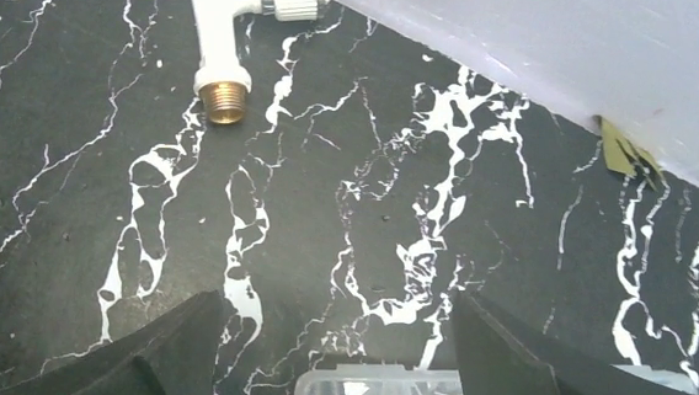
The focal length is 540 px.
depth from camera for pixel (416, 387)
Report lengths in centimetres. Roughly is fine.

23 cm

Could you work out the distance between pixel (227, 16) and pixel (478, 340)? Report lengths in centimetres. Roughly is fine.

22 cm

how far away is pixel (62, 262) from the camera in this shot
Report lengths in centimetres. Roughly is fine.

25 cm

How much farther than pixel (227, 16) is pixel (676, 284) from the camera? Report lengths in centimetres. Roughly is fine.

5 cm

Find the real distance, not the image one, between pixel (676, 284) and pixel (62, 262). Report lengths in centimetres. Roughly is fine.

34 cm

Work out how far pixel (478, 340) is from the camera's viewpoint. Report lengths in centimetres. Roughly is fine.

12 cm

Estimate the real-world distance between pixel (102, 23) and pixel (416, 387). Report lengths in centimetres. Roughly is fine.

24 cm

